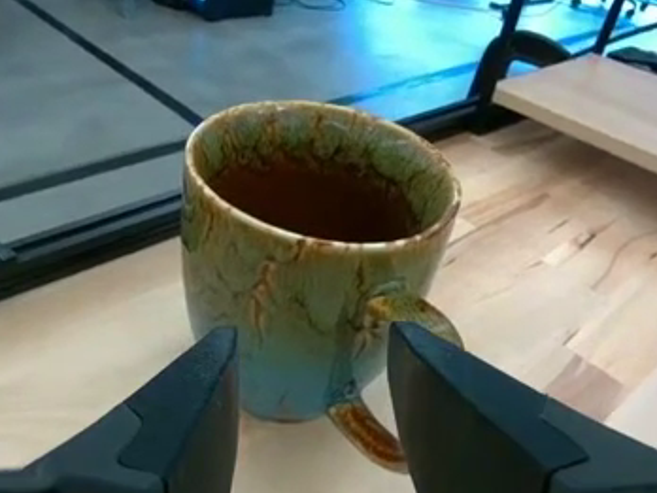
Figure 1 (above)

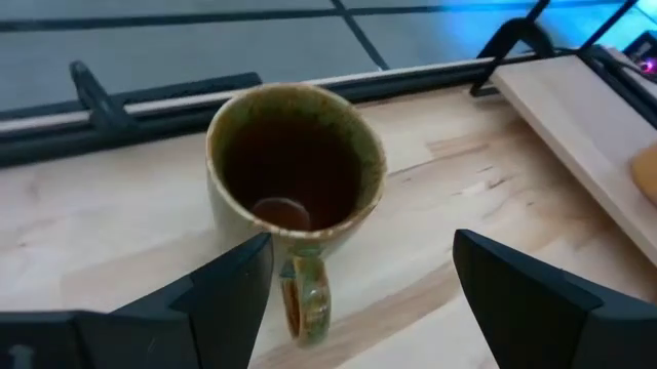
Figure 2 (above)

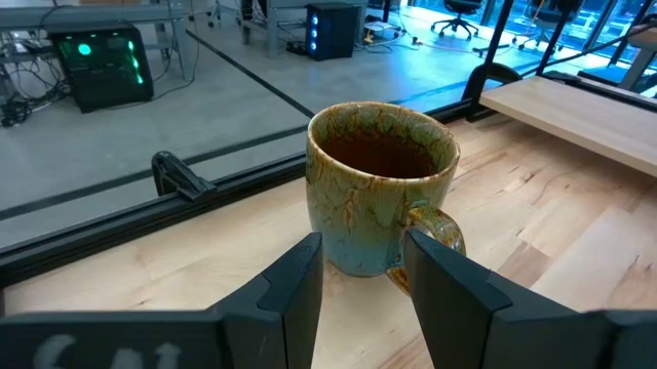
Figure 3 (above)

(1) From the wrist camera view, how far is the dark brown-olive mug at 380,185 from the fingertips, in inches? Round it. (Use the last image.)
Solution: Approximately 3 inches
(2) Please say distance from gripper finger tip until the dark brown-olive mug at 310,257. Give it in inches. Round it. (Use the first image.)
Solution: Approximately 3 inches
